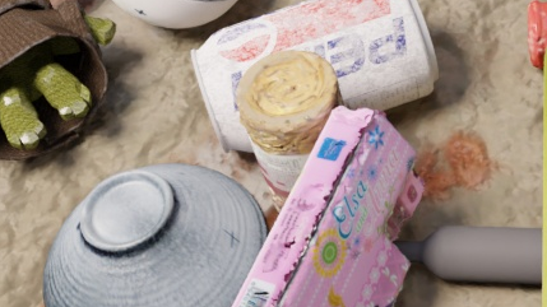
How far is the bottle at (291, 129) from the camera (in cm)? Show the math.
Edges: (285, 50), (285, 197)
Physical span ≈ 8.2 cm
Apparent span = 197 - 50 = 147 px
Focal length ≈ 1170 px
Distance from the camera = focal length × physical span / apparent span = 1170 × 8.2 / 147 = 65.3 cm
